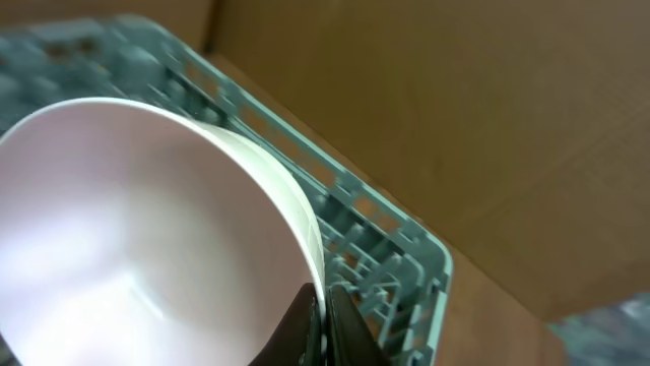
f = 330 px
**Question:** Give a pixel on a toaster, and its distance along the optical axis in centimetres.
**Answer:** I can't tell, because I don't see any toaster.

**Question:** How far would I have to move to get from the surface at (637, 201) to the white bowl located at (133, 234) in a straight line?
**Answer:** About 54.4 cm, straight-line.

